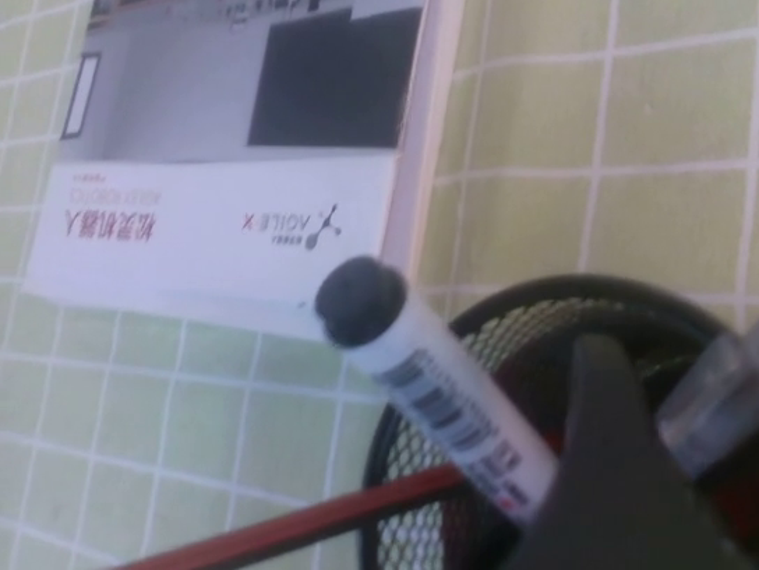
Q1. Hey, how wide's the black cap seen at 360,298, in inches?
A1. 0.6 inches wide.

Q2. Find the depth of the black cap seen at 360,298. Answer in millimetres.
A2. I'd say 134 millimetres.

